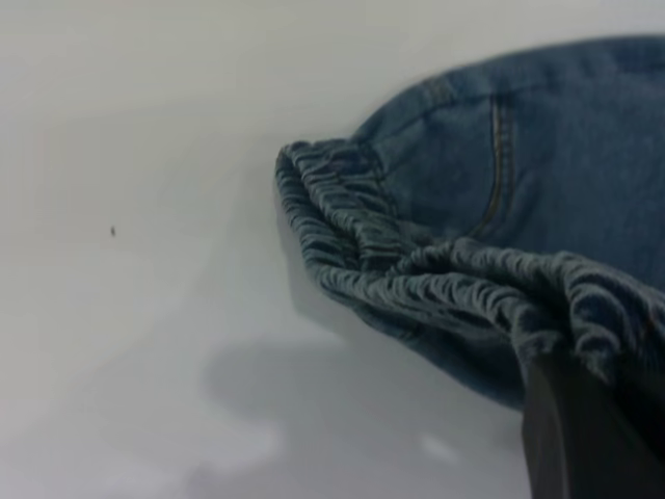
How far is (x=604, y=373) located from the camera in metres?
0.113

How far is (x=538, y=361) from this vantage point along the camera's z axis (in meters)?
0.120

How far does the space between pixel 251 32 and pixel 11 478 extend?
1.065 ft

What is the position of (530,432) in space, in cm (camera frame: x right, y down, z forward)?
(3.7, 3.4, 12.3)

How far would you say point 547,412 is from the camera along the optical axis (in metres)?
0.106

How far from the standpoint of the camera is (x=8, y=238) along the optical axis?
1.301 ft

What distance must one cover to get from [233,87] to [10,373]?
0.230 meters

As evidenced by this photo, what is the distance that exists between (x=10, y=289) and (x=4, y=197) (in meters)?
0.063

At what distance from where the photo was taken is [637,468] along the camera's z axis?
8.5cm

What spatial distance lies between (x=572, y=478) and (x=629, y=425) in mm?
20

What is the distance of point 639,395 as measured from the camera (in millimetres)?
105

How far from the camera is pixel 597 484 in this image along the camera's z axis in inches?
3.20

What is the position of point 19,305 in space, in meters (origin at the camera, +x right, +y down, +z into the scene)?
(-0.190, 0.029, 0.382)

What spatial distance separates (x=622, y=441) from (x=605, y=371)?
0.073 feet

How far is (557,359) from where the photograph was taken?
12.0 centimetres

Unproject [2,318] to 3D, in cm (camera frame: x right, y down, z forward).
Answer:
(-19.8, 3.6, 37.9)

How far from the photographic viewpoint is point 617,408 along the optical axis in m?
0.102
